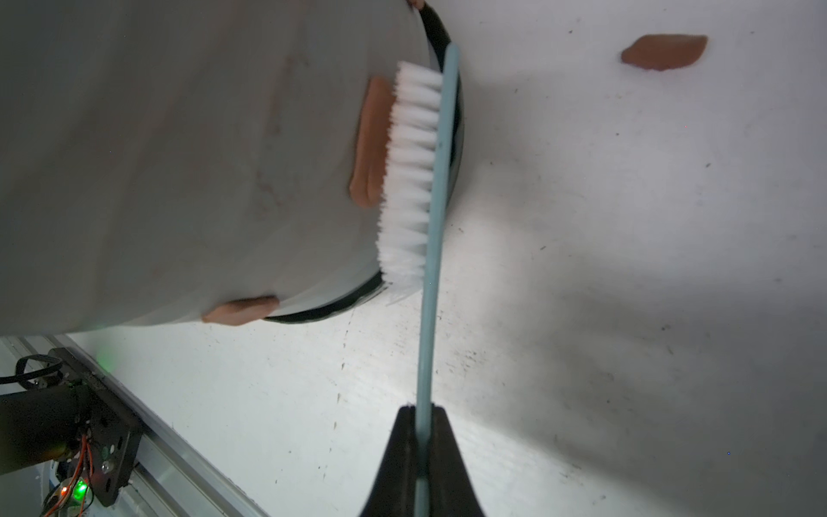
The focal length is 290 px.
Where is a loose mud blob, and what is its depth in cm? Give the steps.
Position in the image: (663, 52)
Edge pixels: (664, 34), (664, 70)
Apparent size = 70 - 34 = 36 px
Actual size ~ 1.6 cm
Distance from the camera = focal length * actual size / apparent size = 290 * 1.6 / 36 = 12.9 cm
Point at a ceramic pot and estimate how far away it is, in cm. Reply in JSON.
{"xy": [180, 157], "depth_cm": 5.9}
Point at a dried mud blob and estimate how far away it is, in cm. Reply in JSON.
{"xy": [368, 144], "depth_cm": 9.5}
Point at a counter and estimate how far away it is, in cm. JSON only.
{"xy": [626, 268], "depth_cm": 13.5}
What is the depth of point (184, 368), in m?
0.247
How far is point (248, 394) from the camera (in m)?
0.215
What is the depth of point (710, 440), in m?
0.117
